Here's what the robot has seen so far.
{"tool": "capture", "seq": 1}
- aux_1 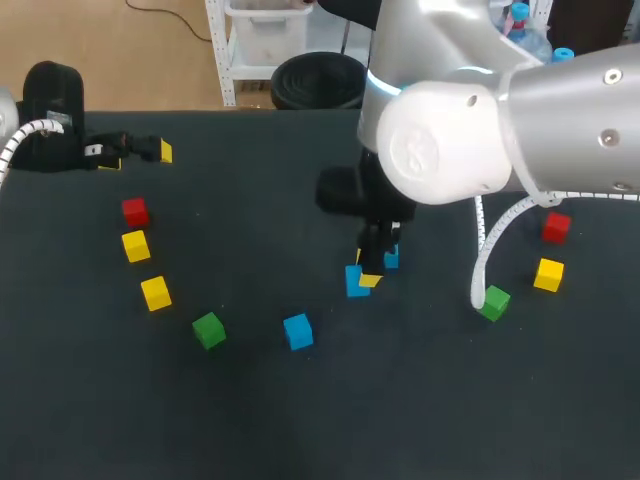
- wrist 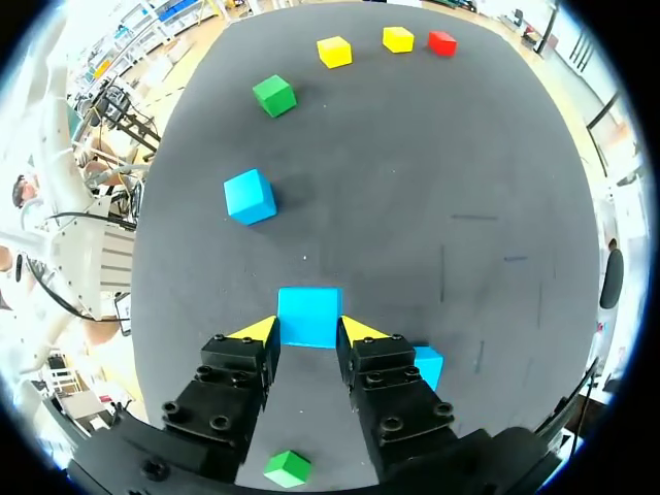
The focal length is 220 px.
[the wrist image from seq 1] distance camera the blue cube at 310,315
The depth is 10.3 centimetres.

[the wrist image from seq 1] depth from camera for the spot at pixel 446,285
About 14.5 centimetres.

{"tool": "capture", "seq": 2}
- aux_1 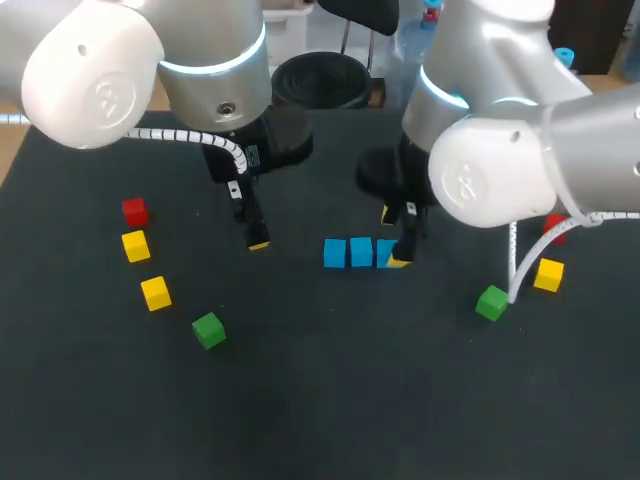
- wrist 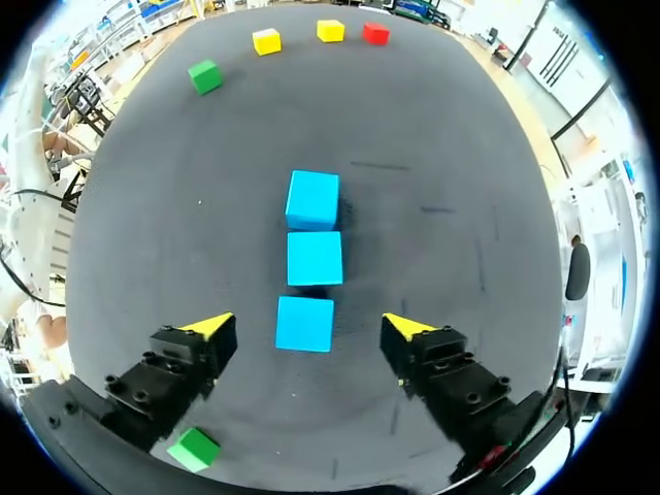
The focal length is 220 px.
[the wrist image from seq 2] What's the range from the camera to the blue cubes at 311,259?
11.9 centimetres, roughly.

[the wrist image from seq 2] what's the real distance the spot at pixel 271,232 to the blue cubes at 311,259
approx 4.6 centimetres

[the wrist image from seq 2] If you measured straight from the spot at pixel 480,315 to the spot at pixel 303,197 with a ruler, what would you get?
Close to 17.3 centimetres.

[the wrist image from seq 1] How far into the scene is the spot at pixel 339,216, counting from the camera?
Looks like 16.8 centimetres.

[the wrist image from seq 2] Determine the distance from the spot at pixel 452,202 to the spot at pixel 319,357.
~16.5 centimetres

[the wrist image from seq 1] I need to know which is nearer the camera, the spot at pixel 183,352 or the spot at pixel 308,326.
It's the spot at pixel 308,326.

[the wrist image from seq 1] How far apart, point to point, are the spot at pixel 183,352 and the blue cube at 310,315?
It comes to 16.8 centimetres.

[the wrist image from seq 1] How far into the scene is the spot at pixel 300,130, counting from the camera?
Approximately 18.9 centimetres.

